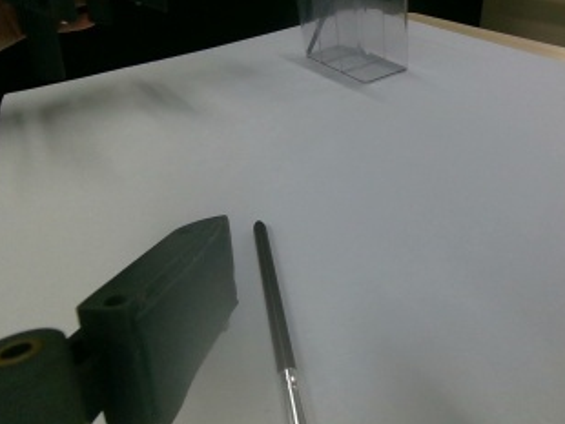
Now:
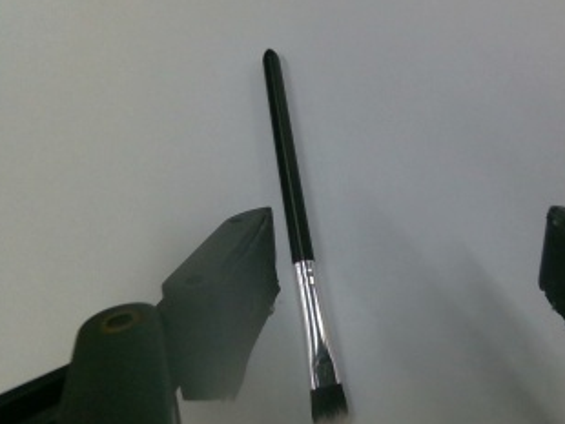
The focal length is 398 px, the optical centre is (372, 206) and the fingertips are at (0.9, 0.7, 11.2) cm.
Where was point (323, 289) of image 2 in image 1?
[304, 393]
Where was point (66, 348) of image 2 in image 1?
out of view
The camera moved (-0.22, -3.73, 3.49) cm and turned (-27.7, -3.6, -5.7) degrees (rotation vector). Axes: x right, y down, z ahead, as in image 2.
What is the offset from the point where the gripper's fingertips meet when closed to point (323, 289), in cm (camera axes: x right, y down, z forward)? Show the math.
Same point in image 1: (304, 393)
Lens distortion: small
Corrected for the turn = (304, 393) rotated by (27.7, 3.6, 5.7) degrees = (328, 182)
Disparity in y = 182 - 289 = -107 px
Pixels from centre = 182 - 206 = -24 px
Depth = (focal length · move down - pixels from centre · move ahead) / disparity = (398 · (-3.73) - (-24) · 3.49) / (-107) = (-1484.54 - (-83.76)) / (-107) = -1400.78 / (-107) = 13.1 cm
Right of the camera = (x - centre x) · depth / focal length = (323 - 372) · 13.1 / 398 = -1.6 cm
Down from the camera = (y - centre y) · depth / focal length = (289 - 206) · 13.1 / 398 = 2.7 cm
Offset = (right, down, depth) - fingertips = (-1.6, 2.7, 13.1) - (0.9, 0.7, 11.2) = (-2.5, 2.0, 1.9) cm
Would the fingertips close on that exact spot? no
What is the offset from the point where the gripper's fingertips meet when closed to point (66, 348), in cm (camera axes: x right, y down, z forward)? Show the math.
Same point in image 1: out of view, so can't triangulate
Depth by eye ≈ 13.7 cm
Right of the camera ≈ -10.7 cm
Down from the camera ≈ 4.9 cm
Offset = (right, down, depth) - fingertips = (-10.7, 4.9, 13.7) - (0.9, 0.7, 11.2) = (-11.6, 4.2, 2.5) cm
Would the fingertips close on that exact spot? no
